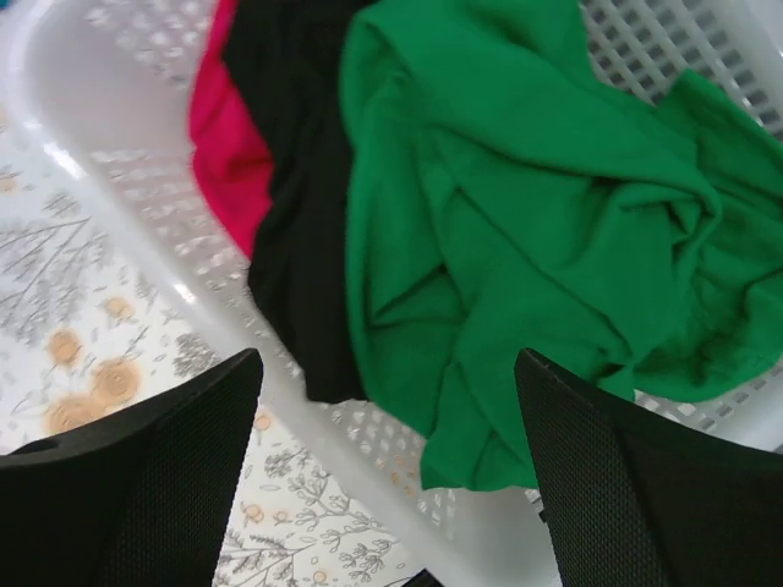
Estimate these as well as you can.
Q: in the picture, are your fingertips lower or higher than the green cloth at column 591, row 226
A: lower
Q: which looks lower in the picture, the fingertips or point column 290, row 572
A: point column 290, row 572
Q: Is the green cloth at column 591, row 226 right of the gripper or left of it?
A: right
